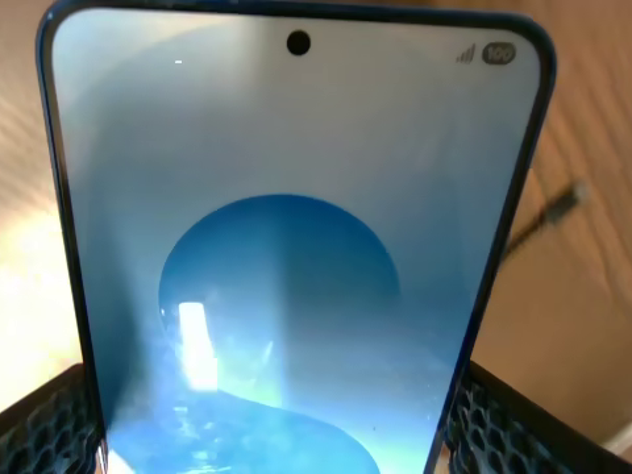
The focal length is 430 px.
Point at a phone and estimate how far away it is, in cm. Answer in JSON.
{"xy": [292, 140], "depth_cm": 6.5}
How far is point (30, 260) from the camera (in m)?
0.220
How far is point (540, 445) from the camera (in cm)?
6.3
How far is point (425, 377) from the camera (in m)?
0.083
